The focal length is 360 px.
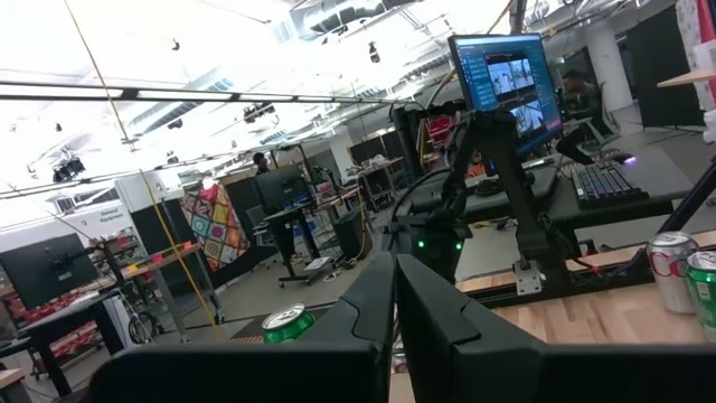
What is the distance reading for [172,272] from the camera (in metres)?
4.012

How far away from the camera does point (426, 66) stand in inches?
200.10

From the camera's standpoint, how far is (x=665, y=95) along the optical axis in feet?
12.440

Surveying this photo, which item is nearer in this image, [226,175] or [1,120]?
[1,120]

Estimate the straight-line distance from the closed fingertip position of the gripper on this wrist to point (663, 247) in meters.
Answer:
0.665

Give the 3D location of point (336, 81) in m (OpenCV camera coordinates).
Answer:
(-0.363, -1.788, 5.241)

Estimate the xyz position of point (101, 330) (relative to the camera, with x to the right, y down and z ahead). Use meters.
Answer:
(-2.125, 1.030, 2.930)

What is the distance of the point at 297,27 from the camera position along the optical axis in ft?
12.785

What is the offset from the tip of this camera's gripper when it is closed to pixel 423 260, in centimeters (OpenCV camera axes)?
(7.1, 5.3, 36.3)

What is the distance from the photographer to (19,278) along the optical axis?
2.347 meters

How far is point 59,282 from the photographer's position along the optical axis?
259.9 centimetres

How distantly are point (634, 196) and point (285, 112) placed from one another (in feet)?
16.417

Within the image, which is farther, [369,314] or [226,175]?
[226,175]

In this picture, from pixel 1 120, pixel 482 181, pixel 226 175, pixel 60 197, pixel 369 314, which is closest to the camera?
pixel 369 314

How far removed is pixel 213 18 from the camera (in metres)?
3.777

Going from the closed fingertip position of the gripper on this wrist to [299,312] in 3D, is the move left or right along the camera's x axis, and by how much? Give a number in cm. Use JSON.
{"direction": "left", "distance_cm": 8.5}

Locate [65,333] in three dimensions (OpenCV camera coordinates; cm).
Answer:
(-216.1, 93.7, 261.9)

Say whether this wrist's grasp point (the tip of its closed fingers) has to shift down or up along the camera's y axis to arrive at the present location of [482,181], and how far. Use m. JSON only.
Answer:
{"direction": "up", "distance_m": 0.098}

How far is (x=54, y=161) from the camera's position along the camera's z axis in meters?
4.460

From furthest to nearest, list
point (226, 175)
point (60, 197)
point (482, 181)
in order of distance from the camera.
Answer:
point (226, 175) → point (60, 197) → point (482, 181)

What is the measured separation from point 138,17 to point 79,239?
6.874 ft

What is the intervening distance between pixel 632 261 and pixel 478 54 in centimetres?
69.9

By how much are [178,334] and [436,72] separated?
4.601 meters

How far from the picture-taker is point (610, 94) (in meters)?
4.528

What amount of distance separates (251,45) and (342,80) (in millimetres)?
1484

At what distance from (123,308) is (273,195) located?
189.5 centimetres
